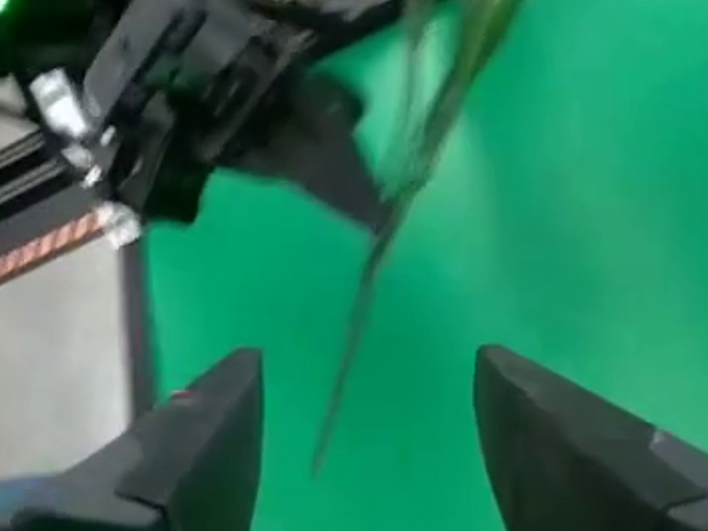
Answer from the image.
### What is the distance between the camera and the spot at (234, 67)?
0.246 m

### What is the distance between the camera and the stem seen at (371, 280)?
0.443 m

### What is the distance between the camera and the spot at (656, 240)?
0.396 m

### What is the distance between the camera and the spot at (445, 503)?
0.355 m

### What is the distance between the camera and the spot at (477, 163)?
0.474 m

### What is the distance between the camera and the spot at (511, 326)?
0.398 m

